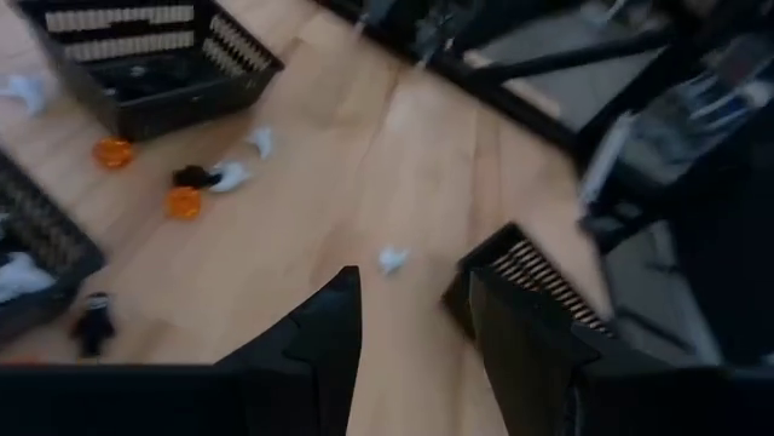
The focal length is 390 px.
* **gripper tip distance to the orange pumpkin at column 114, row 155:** 0.28 m
